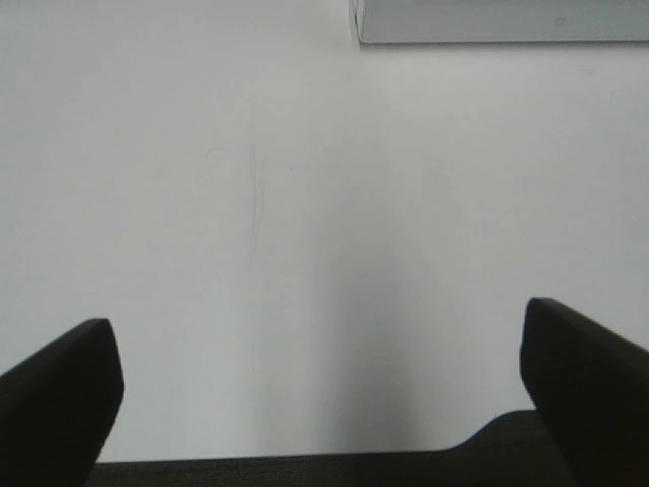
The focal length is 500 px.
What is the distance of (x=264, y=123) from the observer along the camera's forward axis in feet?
1.486

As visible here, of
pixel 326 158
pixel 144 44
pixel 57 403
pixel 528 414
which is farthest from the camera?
pixel 144 44

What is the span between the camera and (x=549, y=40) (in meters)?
0.479

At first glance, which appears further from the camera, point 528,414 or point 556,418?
point 528,414

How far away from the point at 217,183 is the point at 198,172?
19 mm

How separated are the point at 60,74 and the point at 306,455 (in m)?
0.394

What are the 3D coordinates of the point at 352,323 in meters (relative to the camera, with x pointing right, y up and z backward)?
(0.023, -0.079, -0.391)

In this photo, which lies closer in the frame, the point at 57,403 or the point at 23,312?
the point at 57,403

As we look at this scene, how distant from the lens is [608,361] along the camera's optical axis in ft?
0.294

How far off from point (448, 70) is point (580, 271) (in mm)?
216

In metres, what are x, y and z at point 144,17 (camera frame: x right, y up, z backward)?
(-0.173, 0.198, -0.491)

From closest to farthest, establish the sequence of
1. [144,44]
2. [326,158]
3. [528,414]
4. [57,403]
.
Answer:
1. [57,403]
2. [528,414]
3. [326,158]
4. [144,44]

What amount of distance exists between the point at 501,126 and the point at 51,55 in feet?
1.385

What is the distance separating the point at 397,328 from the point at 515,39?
11.59 inches

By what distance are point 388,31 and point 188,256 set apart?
263 millimetres

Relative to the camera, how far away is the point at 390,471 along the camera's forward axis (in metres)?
0.355

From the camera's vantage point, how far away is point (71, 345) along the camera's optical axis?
10.2 centimetres

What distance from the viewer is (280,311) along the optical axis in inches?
15.46

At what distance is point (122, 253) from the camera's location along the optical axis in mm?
406

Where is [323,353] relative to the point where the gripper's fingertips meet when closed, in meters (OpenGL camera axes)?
(0.001, -0.069, -0.261)

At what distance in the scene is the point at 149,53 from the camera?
476 mm

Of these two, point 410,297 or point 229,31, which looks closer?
point 410,297

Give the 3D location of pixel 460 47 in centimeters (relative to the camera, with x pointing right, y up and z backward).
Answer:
(13.4, 16.9, -48.7)

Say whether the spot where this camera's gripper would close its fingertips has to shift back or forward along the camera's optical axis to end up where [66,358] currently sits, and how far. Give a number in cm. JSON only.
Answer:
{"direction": "back", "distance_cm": 2.3}

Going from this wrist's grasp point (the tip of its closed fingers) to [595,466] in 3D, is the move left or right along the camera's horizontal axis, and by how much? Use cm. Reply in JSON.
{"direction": "right", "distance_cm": 5.2}

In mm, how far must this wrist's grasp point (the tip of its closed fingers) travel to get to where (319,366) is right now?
269

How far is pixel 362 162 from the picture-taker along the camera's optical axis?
44.1 centimetres
